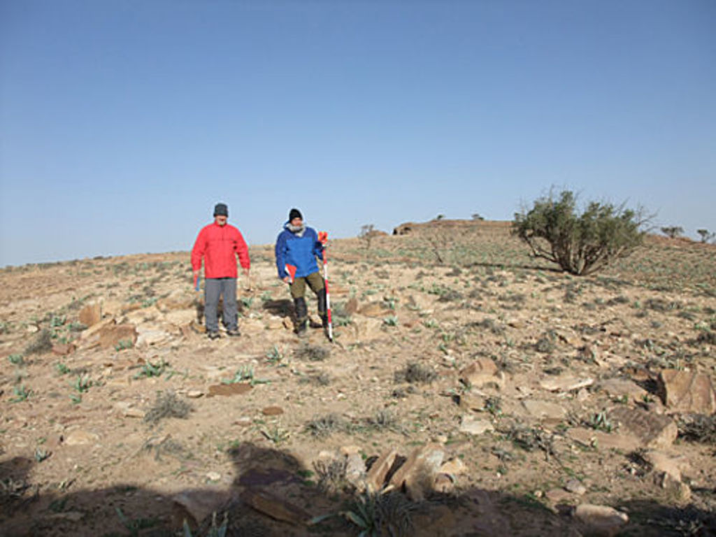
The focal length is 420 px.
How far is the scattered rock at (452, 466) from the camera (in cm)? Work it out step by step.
Opposite edges: (440, 468), (468, 468)
Real size ~ 23.6 cm
Size in the image = 468 - 440 = 28 px
Distance from the camera = focal length * real size / size in the image = 420 * 23.6 / 28 = 354.0 cm
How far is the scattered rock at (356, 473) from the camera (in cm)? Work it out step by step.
Opposite edges: (358, 453), (356, 487)
Real size ~ 28.7 cm
Size in the image = sqrt((358 - 356)**2 + (487 - 453)**2) = 34 px
Distance from the camera = focal length * real size / size in the image = 420 * 28.7 / 34 = 354.5 cm
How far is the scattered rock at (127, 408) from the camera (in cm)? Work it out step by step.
Opposite edges: (113, 407), (145, 412)
Real size ~ 35.9 cm
Size in the image = sqrt((145 - 113)**2 + (412 - 407)**2) = 32 px
Distance from the camera = focal length * real size / size in the image = 420 * 35.9 / 32 = 471.2 cm
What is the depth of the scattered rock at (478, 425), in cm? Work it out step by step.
Opposite edges: (459, 423), (493, 431)
Real size ~ 36.7 cm
Size in the image = sqrt((493 - 459)**2 + (431 - 423)**2) = 35 px
Distance from the camera = focal length * real size / size in the image = 420 * 36.7 / 35 = 440.4 cm
